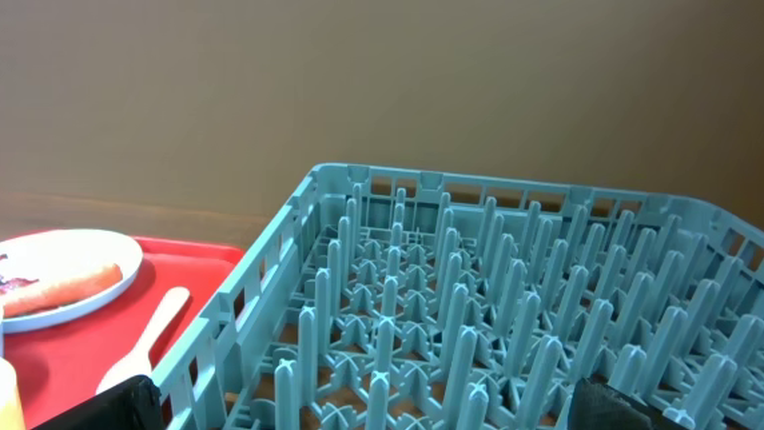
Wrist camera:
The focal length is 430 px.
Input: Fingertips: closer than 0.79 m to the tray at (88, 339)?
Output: yes
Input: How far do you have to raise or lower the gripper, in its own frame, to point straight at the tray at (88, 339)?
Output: down by 0.164 m
